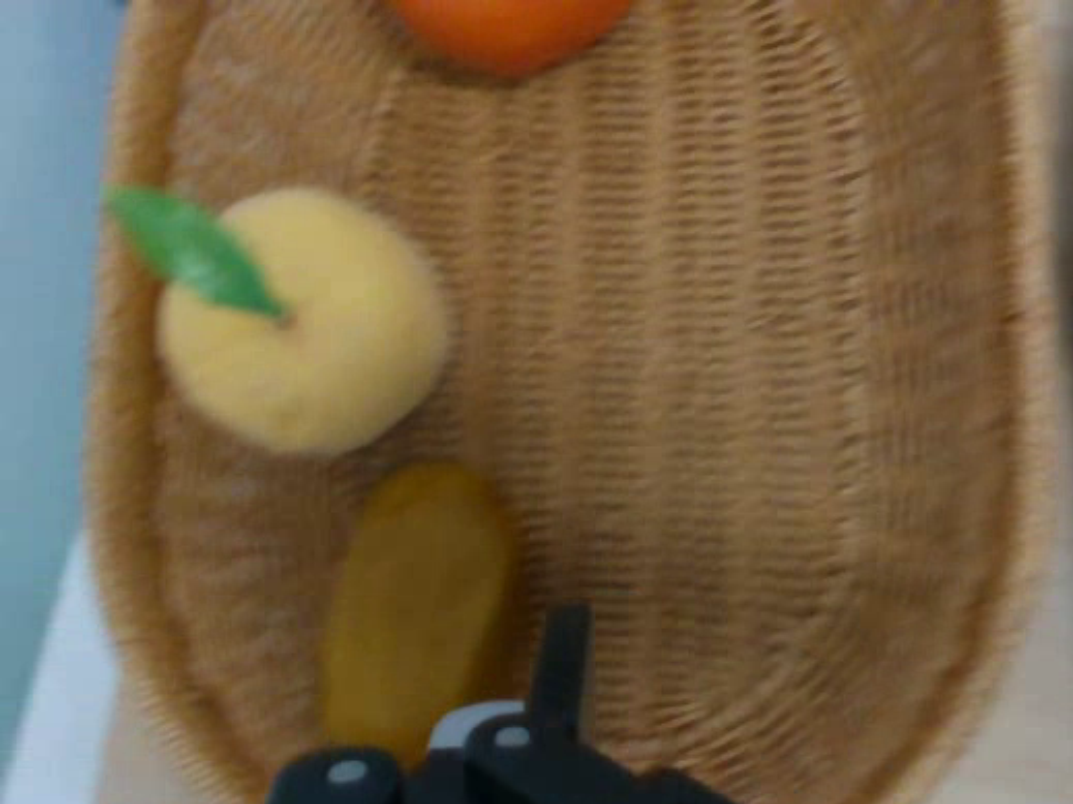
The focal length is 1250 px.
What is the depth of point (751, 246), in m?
0.397
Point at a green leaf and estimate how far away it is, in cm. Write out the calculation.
Position in the image: (187, 246)
Opposite edges: (173, 279), (221, 225)
Size in the image = √((221 - 173)² + (279 - 225)²) = 72 px
Physical size ≈ 2.0 cm
Depth = focal length · physical size / size in the image = 1250 · 2.0 / 72 = 34.7 cm
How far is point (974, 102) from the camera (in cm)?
34.7
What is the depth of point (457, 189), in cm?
41.9
